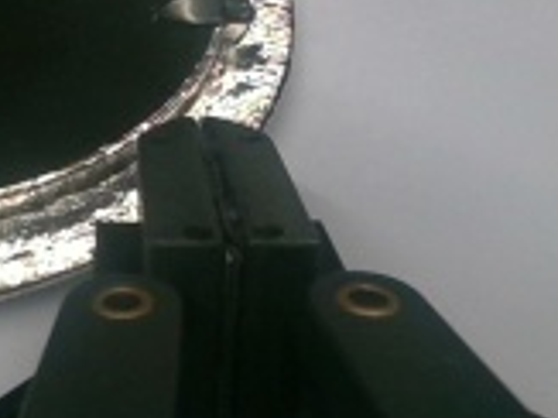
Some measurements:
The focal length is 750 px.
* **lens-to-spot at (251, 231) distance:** 8 centimetres
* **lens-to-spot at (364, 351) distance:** 7 centimetres
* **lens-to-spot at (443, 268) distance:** 12 centimetres
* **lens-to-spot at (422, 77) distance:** 14 centimetres
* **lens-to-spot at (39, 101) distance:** 10 centimetres
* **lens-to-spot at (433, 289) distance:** 12 centimetres
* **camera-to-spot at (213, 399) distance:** 8 centimetres
